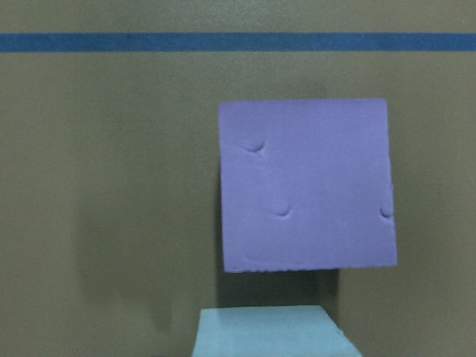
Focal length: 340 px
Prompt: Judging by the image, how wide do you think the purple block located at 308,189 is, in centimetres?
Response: roughly 6.0 centimetres

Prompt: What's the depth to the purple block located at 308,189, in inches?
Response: roughly 4.8 inches

